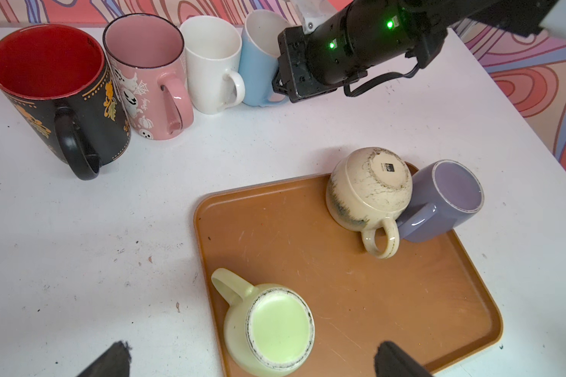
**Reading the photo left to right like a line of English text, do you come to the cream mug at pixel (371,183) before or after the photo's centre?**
After

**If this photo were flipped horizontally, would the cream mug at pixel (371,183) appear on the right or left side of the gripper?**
Left

